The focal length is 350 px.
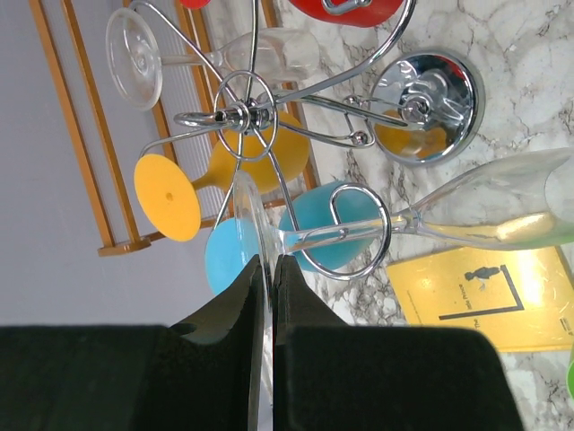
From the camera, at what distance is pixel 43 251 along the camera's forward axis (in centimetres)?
54.9

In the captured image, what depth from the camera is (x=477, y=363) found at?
0.031m

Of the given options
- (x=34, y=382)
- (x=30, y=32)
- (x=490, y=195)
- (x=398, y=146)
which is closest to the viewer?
(x=34, y=382)

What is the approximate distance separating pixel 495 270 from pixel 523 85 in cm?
21.9

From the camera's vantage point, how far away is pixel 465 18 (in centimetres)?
40.5

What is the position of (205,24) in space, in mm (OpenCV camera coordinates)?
(-161, -372, 664)

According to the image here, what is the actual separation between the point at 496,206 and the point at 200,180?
23.2cm

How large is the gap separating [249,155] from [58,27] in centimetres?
37.4

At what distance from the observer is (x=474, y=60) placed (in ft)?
1.344

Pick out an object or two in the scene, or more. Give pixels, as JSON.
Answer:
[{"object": "wine glass rack", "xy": [243, 116]}]

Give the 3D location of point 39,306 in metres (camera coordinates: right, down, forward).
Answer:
(-0.391, 0.134, 0.541)

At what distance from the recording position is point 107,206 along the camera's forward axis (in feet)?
1.620

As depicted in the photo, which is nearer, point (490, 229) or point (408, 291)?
point (490, 229)

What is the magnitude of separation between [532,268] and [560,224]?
0.289 m

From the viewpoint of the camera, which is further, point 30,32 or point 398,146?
point 30,32

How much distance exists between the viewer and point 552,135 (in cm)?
38.0

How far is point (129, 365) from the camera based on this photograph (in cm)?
3.1

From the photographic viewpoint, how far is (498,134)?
412mm
